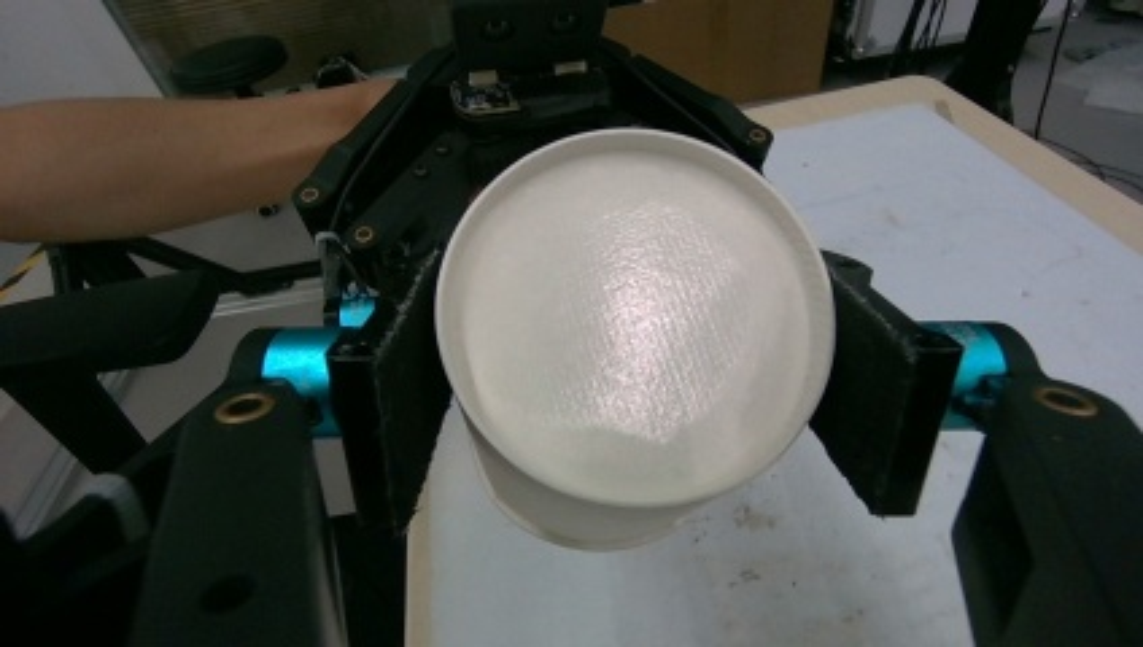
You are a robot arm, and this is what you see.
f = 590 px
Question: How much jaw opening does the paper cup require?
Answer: 6.1 cm

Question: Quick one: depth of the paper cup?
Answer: 9.3 cm

